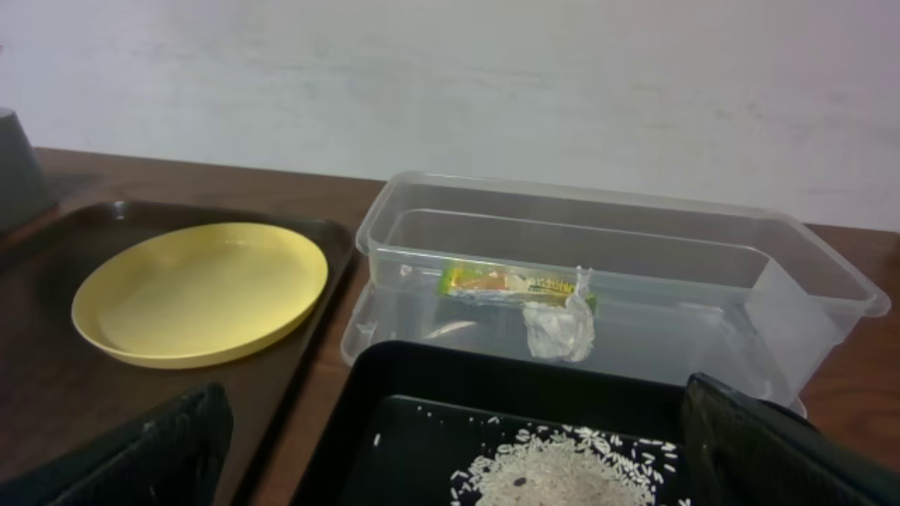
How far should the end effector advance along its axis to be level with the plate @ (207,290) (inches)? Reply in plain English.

Roughly 10.1 inches ahead of the tips.

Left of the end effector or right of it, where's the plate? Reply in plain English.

Left for the plate.

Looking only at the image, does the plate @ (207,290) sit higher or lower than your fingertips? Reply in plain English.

The plate @ (207,290) is higher in the image.

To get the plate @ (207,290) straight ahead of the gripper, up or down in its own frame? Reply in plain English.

It's down.

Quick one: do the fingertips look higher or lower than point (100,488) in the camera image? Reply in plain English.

The fingertips are higher in the camera image.

